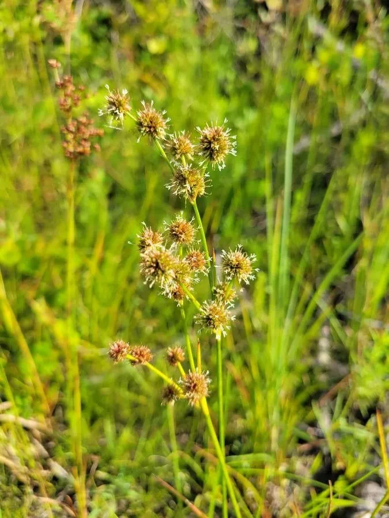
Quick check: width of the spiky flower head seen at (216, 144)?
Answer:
About 0.4 in.
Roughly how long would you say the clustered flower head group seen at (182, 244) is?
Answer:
Around 3.0 in long.
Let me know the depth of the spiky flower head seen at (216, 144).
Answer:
Roughly 6.7 in from the viewpoint.
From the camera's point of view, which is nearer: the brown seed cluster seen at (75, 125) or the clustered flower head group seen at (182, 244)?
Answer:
Going with the clustered flower head group.
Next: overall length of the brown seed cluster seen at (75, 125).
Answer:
Around 1.2 in long.
